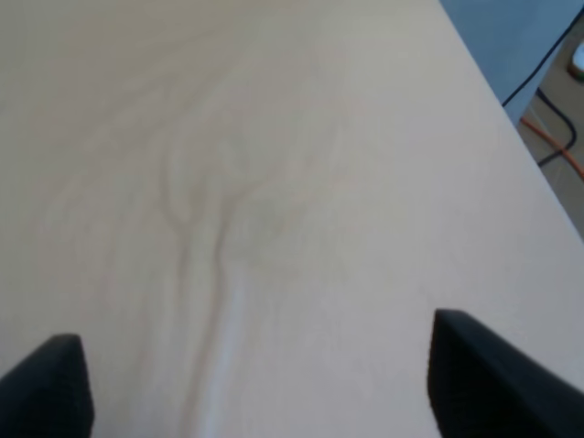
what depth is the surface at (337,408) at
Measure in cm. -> Around 35.0 cm
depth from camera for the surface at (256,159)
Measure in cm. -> Around 44.6 cm
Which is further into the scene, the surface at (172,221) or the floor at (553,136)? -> The floor at (553,136)
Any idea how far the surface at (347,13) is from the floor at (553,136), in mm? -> Around 1102 mm
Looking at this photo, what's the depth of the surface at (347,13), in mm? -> Around 530 mm
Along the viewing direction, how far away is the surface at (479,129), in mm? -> Around 460 mm
